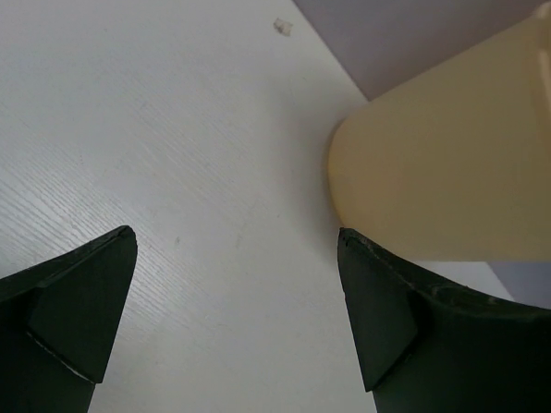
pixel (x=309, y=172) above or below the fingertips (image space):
above
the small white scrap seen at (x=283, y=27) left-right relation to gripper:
right
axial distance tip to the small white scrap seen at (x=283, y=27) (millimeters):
371
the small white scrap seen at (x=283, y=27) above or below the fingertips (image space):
above
